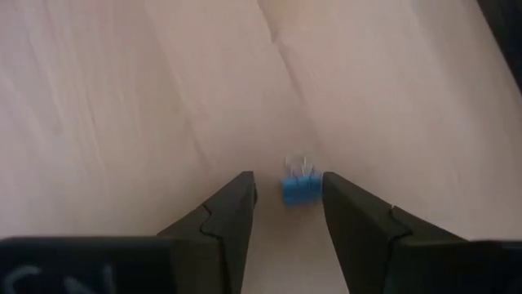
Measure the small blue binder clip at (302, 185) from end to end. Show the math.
Actual span ≈ 1.8 cm
Edges: (299, 157), (304, 203)
Span in pixels = √((304 − 299)² + (203 − 157)²) = 46 px
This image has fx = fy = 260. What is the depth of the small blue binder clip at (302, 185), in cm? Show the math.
Depth = focal length × actual span / span in pixels = 260 × 1.8 / 46 = 10.2 cm
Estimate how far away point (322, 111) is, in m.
0.104
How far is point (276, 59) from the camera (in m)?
0.104
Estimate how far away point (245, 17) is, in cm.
10.5
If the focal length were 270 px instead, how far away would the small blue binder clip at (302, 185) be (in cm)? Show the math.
Depth = focal length × actual span / span in pixels = 270 × 1.8 / 46 = 10.6 cm
